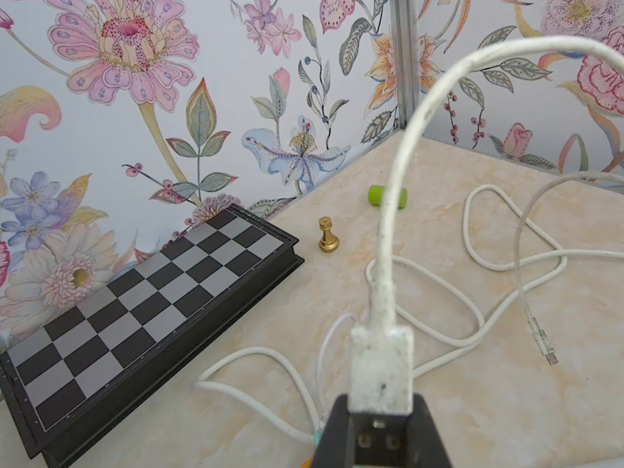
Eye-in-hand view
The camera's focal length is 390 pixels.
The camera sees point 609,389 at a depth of 33 cm.
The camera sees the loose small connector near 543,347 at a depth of 38 cm.
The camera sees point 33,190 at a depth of 48 cm.
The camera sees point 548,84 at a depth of 59 cm.
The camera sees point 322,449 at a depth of 8 cm.
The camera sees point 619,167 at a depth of 56 cm.
